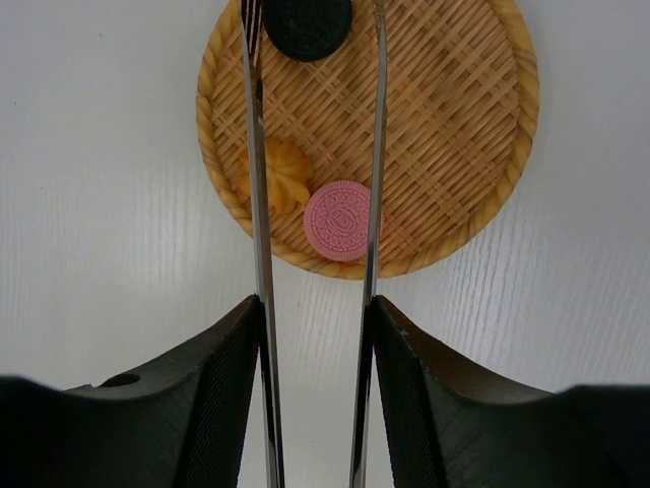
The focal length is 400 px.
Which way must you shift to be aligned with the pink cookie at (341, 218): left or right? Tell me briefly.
Right!
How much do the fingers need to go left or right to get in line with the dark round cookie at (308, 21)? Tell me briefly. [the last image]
My estimate is 0.004 m left.
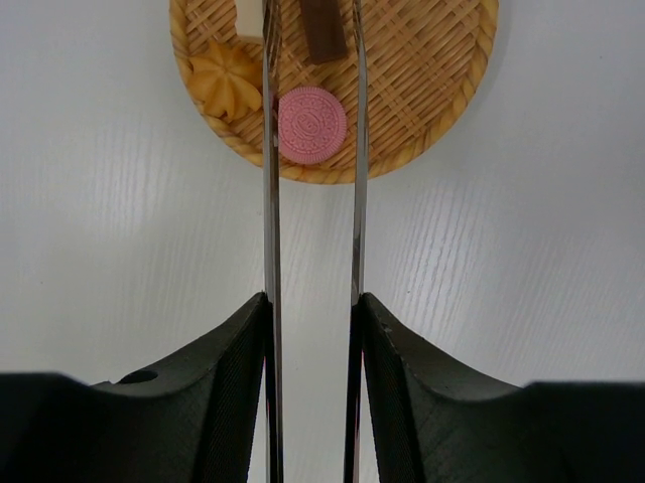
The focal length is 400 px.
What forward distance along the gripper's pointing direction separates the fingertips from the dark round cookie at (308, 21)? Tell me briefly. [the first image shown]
Close to 0.135 m.
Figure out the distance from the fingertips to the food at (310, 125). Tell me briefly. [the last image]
0.116 m away.
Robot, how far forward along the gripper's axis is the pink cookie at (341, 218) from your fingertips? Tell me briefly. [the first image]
Something like 0.072 m.
